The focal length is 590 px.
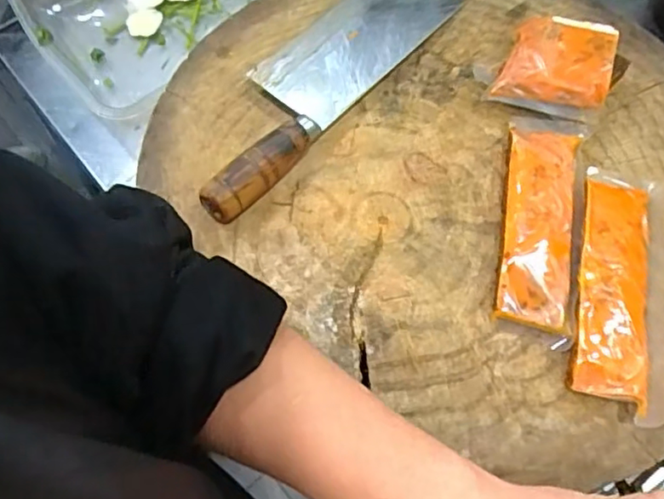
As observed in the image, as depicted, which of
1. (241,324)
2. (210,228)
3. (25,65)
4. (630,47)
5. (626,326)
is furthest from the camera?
(25,65)

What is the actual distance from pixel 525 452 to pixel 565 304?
9.7cm

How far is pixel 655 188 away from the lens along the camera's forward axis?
0.434 meters

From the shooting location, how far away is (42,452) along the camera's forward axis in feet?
0.616

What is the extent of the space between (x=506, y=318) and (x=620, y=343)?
0.216 feet

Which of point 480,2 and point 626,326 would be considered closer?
point 626,326

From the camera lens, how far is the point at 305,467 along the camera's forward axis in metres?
0.275

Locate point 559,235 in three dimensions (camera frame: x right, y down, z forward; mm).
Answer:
(154, -11, 410)

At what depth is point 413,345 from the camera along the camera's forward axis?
1.291 feet

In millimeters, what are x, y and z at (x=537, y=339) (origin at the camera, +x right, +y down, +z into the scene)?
(131, 56, 394)

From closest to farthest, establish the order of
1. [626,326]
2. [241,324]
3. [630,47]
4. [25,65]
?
[241,324] < [626,326] < [630,47] < [25,65]

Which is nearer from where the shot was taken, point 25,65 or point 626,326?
point 626,326

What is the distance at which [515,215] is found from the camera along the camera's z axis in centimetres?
41.3

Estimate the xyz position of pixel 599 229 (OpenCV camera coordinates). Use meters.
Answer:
(0.179, -0.015, 0.407)

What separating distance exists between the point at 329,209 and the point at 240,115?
11.2 cm

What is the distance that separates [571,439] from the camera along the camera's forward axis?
0.370 meters

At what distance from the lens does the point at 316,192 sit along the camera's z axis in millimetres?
442

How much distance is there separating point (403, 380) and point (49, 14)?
20.86 inches

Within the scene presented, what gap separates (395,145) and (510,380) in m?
0.191

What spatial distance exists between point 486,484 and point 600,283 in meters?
0.172

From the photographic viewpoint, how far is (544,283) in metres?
0.397

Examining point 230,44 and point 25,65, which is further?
point 25,65

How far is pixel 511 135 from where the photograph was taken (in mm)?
443
